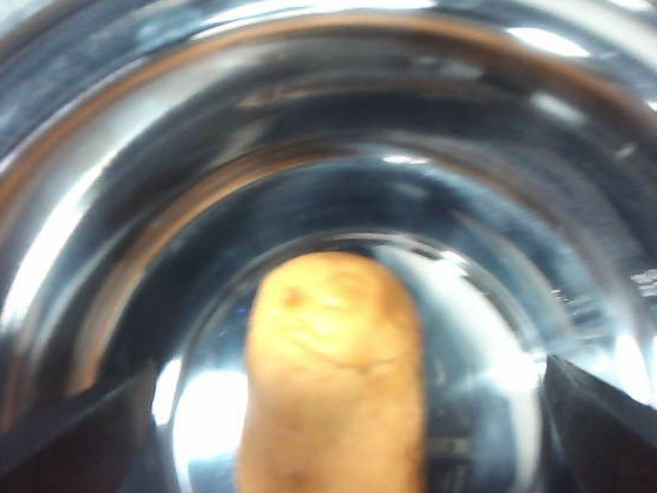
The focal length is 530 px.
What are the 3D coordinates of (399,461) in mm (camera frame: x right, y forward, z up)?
(18, 134, -55)

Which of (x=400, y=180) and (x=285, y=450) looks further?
(x=400, y=180)

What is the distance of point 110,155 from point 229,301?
0.067m

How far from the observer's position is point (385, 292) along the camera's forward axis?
0.146 metres

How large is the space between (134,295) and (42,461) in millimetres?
93

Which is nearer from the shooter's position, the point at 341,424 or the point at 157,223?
the point at 341,424

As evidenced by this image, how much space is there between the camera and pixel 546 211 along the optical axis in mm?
153

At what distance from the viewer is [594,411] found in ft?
0.299

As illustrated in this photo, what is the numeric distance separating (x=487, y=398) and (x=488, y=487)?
0.027 meters

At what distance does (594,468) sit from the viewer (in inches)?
3.62

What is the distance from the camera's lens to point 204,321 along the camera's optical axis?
7.32 inches

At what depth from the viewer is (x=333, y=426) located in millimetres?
130

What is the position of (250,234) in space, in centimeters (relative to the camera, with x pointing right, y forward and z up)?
(-2.6, 18.1, 0.4)

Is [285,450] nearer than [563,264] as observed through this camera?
Yes

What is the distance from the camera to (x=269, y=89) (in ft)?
0.469

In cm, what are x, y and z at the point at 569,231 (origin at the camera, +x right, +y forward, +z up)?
(6.9, 15.0, 0.4)

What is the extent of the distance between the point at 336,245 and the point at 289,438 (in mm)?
73

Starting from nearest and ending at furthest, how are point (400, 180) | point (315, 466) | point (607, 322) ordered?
point (315, 466), point (607, 322), point (400, 180)

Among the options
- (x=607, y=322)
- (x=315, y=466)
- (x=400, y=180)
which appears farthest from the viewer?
(x=400, y=180)

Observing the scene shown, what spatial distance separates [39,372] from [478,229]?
0.138 meters

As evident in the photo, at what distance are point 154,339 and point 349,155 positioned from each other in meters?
0.088

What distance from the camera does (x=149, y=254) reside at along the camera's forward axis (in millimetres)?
166

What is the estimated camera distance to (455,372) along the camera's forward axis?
0.171 meters
